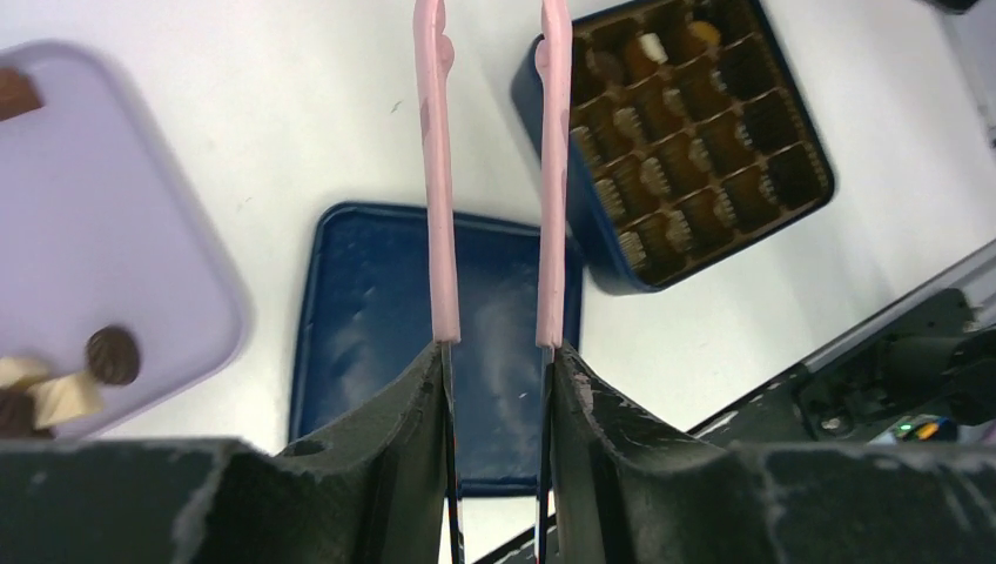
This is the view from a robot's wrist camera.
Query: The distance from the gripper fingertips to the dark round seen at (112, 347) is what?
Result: 265 mm.
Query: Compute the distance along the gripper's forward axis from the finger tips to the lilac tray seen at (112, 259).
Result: 127 mm.
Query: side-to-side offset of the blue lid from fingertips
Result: Left 91 mm.
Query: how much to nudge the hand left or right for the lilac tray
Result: Left 236 mm.
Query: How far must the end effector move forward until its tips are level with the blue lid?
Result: 109 mm.
